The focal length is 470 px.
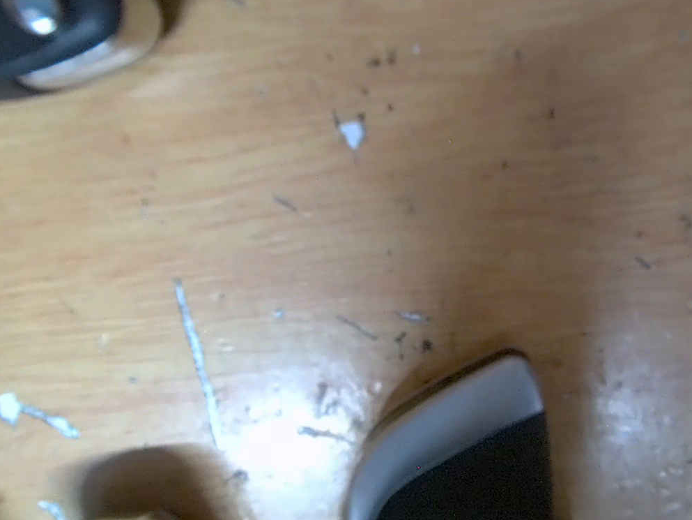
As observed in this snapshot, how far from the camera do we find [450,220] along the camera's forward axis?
0.242ft

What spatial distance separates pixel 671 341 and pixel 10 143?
0.370ft

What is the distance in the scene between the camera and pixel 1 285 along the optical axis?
9.7 cm

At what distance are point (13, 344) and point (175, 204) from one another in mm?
43

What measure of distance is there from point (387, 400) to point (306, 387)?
1.5 cm

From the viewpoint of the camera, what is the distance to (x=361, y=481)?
7.8 cm

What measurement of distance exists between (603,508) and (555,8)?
8.1cm

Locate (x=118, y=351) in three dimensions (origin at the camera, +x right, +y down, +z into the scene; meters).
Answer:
(-0.041, 0.016, 0.095)

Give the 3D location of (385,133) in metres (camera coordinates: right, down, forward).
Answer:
(0.007, -0.018, 0.073)

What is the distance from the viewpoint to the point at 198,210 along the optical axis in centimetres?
8.4

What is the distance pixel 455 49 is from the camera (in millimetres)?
68

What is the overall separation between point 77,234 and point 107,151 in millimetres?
15

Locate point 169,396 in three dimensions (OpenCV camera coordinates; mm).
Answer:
(-32, 25, 95)

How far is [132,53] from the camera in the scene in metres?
0.072

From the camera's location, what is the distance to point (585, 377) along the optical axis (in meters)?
0.074

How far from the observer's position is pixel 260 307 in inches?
3.36

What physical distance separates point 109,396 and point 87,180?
38 mm

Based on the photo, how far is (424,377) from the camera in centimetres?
8.1
